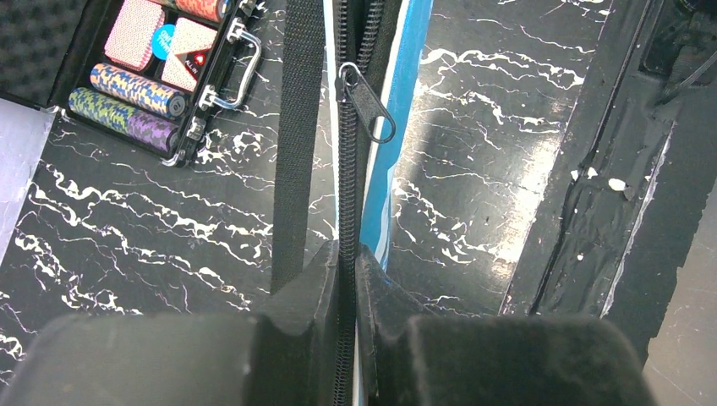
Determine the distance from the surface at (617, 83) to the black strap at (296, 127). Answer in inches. 17 inches
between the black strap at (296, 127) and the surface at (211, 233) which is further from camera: the surface at (211, 233)
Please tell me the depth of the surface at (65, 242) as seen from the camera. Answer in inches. 22 inches
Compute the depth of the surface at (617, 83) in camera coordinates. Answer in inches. 16 inches
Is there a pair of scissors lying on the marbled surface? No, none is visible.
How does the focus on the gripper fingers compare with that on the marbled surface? The fingers are blurrier.
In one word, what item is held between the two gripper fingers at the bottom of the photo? Zipper
